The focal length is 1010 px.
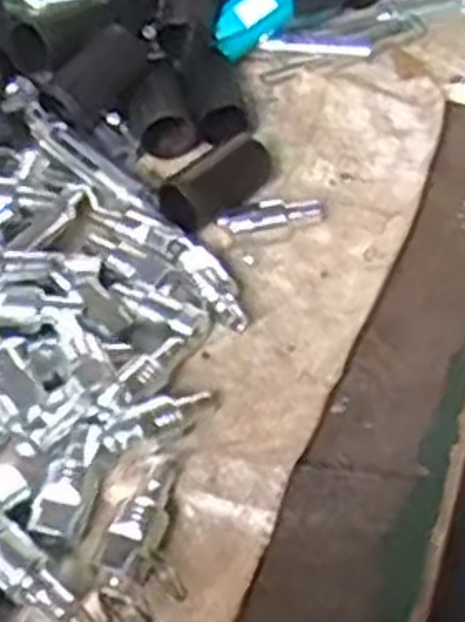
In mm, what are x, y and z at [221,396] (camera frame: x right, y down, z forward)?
(-5, 40, 489)

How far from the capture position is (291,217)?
55.6 cm

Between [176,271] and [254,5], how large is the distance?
0.197m

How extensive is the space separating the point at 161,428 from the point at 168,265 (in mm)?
104

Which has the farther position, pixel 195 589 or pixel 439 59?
pixel 439 59

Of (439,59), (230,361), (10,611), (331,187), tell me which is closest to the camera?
(10,611)

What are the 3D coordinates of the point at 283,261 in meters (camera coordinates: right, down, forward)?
(0.028, -0.027, 0.551)

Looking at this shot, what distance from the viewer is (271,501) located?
0.447 meters

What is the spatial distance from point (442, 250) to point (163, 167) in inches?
6.86

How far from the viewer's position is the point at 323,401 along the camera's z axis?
48.4cm

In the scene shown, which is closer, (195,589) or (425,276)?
(195,589)

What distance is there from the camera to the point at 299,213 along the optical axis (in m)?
0.557

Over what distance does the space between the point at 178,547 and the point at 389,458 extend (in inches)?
4.11

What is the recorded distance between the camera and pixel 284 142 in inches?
24.49

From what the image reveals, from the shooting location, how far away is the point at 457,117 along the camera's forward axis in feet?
2.091

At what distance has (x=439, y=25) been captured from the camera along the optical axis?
70.8 centimetres

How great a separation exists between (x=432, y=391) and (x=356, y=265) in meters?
0.090

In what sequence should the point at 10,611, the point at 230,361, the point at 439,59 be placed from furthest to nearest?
the point at 439,59
the point at 230,361
the point at 10,611

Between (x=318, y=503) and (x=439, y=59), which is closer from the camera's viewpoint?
(x=318, y=503)

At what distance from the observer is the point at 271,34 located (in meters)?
0.661

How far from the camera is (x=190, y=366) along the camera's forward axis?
50.2 cm

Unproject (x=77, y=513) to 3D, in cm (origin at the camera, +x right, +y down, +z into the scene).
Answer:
(-6.3, 8.3, 43.3)

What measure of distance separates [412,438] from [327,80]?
27.3 cm
